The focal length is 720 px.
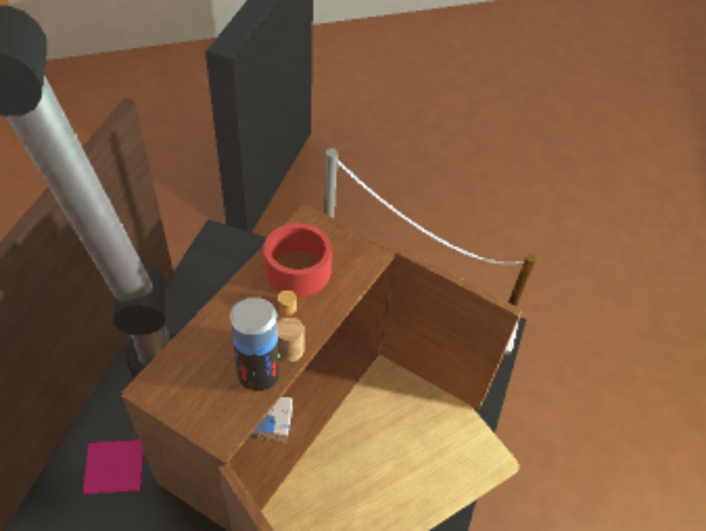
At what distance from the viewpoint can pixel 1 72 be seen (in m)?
0.735

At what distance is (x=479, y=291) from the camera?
3.377 feet

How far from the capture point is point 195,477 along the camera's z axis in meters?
0.950

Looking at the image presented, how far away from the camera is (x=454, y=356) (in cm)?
115.0

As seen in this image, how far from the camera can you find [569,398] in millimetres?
2196

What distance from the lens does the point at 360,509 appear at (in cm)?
108.6
